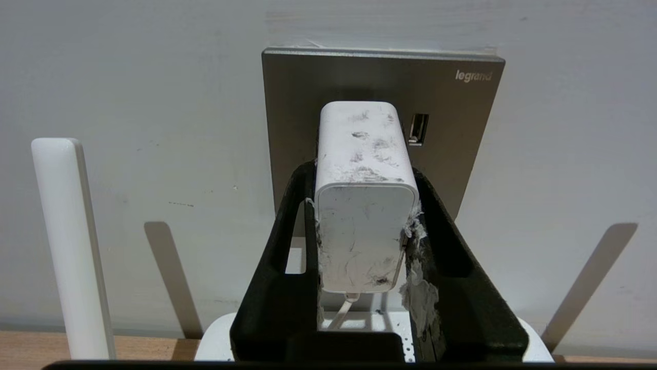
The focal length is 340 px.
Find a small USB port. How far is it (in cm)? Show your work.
Pixel: (418, 128)
Opposite edges: (415, 145), (421, 113)
Apparent size = sqrt((421 - 415)^2 + (145 - 113)^2) = 33 px
Actual size ≈ 1.3 cm
Depth = focal length * actual size / apparent size = 340 * 1.3 / 33 = 13.4 cm
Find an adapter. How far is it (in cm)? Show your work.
Pixel: (361, 205)
Opposite edges: (313, 207), (418, 207)
Apparent size = 418 - 313 = 105 px
Actual size ≈ 3.1 cm
Depth = focal length * actual size / apparent size = 340 * 3.1 / 105 = 10.0 cm
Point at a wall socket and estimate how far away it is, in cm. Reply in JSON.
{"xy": [451, 118], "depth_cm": 13.4}
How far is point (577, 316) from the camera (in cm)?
20.8
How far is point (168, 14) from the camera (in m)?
0.122
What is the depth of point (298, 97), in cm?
13.0
